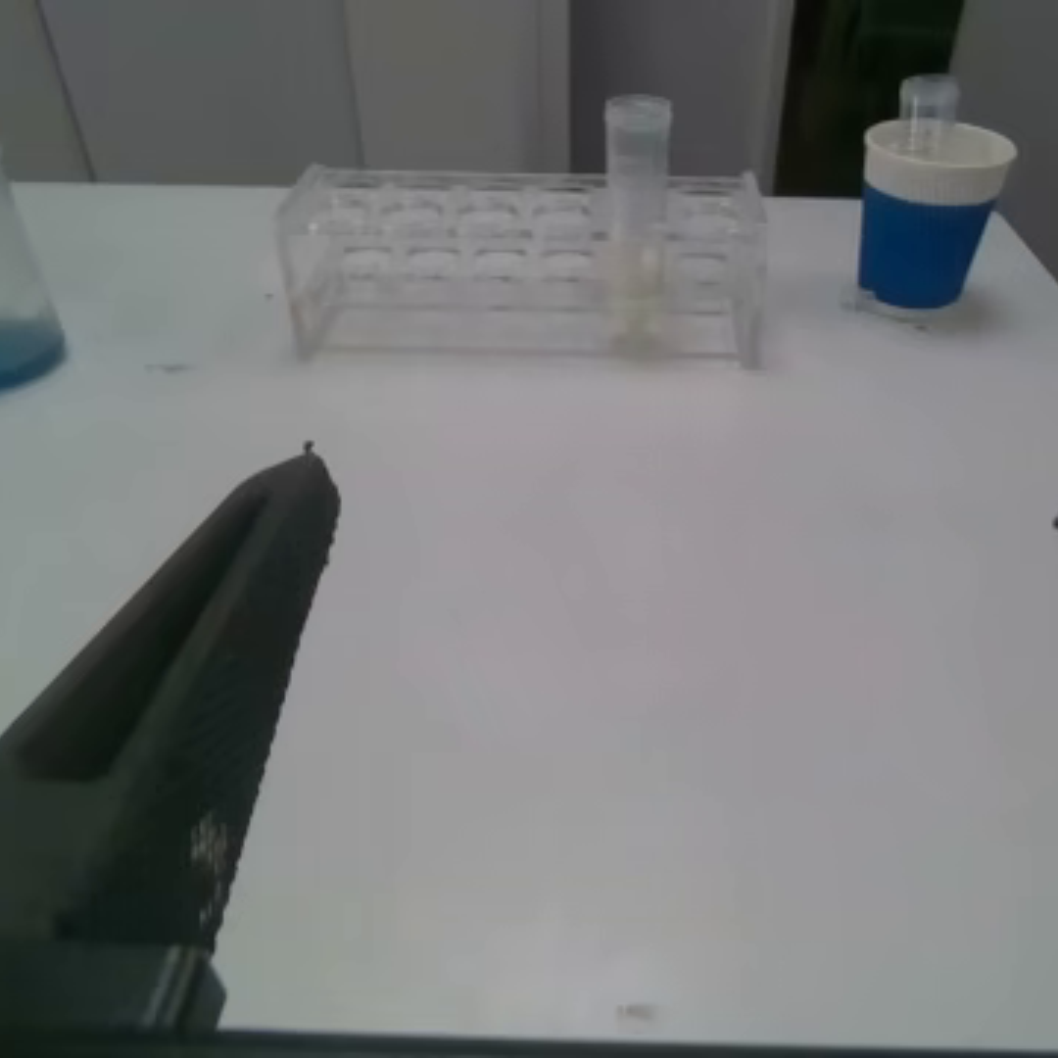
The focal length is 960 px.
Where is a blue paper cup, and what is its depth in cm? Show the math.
Position in the image: (936, 180)
Edges: (930, 311), (942, 138)
Span in the image = √((942 - 930)² + (311 - 138)²) = 173 px
Real span ≈ 9.2 cm
Distance from the camera = focal length × real span / span in the image = 960 × 9.2 / 173 = 51.1 cm
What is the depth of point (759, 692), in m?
0.324
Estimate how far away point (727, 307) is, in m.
0.515
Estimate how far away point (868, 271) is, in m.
0.539
